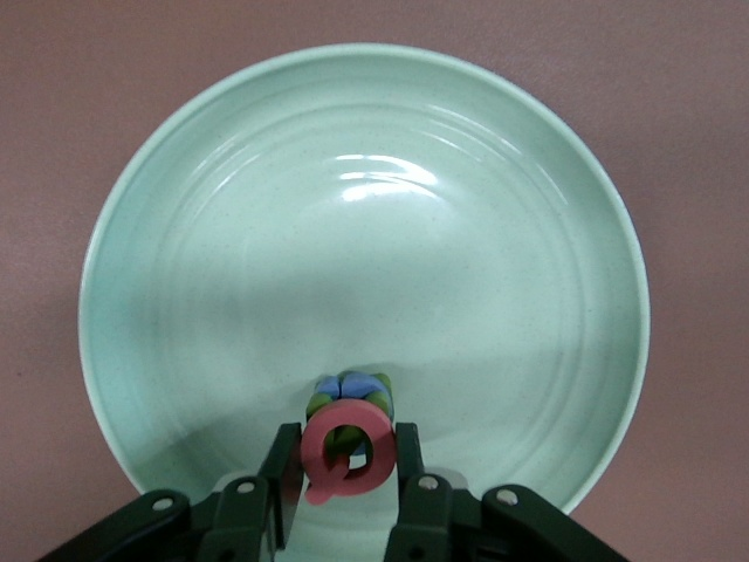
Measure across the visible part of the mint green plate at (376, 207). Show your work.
True size: about 18.5 cm
Edge pixels: (86, 266), (645, 283)
Apparent size = sqrt((645 - 86)^2 + (283 - 266)^2) = 559 px
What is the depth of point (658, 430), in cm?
18.8
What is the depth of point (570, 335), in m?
0.173
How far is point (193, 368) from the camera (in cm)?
17.8
